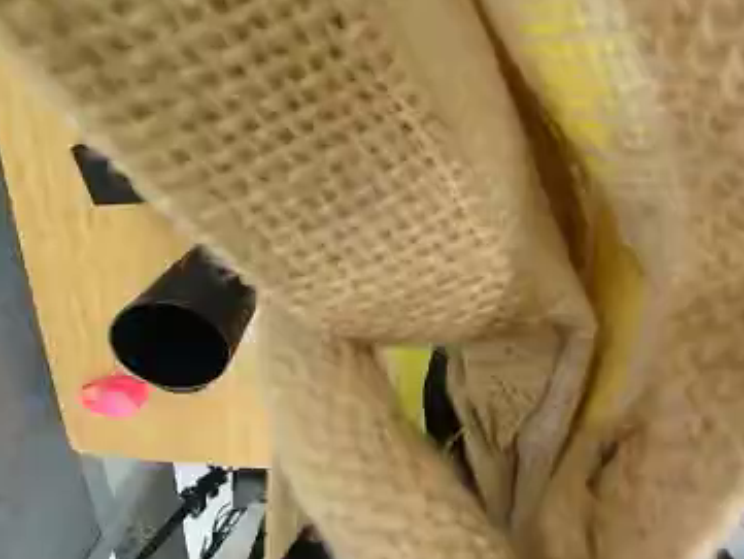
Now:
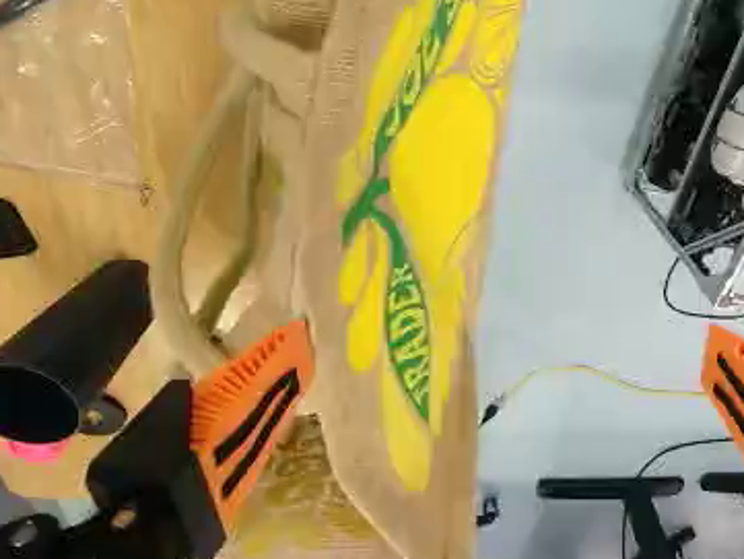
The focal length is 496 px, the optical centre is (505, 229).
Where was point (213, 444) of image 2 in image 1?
moved
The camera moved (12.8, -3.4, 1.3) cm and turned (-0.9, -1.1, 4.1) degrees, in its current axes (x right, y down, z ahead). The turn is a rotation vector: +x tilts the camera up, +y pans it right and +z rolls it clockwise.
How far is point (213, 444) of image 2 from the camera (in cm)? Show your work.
Match in image 1: it moved, so can't triangulate
Estimated depth ≈ 12.1 cm
